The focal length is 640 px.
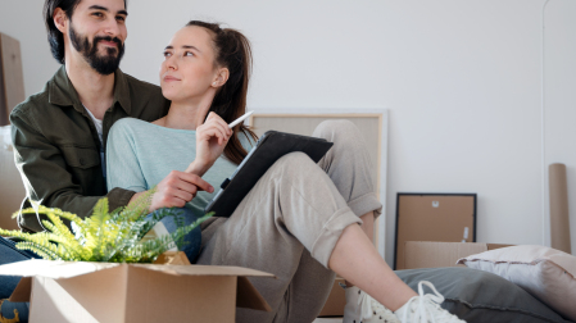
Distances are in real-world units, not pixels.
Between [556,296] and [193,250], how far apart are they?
4.06ft

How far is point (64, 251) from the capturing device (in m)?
1.19

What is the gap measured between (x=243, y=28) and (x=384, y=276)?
3.97 meters

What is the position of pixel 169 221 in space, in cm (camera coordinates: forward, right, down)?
(149, -27, 14)

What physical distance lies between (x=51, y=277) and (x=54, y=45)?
1261 mm

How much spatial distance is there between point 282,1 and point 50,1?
304 centimetres

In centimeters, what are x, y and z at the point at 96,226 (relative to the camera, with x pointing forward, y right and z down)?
(116, -35, 12)

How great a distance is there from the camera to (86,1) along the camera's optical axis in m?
2.10

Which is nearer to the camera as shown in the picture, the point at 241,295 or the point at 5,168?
the point at 241,295

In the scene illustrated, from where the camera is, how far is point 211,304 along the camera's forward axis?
1220mm

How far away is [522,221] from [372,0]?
6.37 ft

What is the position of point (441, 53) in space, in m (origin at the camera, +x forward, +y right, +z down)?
(4.69, 1.12, -0.79)

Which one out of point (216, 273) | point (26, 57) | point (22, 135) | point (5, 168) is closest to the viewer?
point (216, 273)

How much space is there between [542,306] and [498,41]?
9.71 feet

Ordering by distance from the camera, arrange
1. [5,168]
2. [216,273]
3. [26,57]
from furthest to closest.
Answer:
[26,57] → [5,168] → [216,273]

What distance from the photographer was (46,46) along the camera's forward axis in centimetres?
452

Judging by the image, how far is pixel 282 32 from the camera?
4.95m

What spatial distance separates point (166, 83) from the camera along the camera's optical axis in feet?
6.75

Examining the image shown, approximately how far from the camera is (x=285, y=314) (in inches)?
64.7

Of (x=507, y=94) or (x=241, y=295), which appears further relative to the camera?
(x=507, y=94)

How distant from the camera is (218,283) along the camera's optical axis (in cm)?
124

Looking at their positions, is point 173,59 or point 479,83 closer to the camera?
point 173,59

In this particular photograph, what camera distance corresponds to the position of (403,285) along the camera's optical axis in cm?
127
